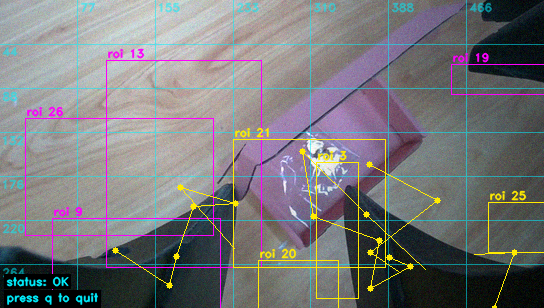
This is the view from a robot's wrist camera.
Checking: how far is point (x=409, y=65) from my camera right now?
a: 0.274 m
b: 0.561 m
a
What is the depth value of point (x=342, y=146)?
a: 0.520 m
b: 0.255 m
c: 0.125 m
b
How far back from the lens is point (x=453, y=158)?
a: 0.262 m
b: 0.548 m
a
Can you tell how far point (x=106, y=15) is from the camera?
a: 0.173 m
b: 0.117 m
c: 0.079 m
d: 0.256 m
d
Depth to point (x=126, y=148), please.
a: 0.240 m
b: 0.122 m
a
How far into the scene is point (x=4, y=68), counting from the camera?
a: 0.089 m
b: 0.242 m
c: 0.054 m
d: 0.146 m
b
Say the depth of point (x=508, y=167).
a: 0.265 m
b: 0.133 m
a
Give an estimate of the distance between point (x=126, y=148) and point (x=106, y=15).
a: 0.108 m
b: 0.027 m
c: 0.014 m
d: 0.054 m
a
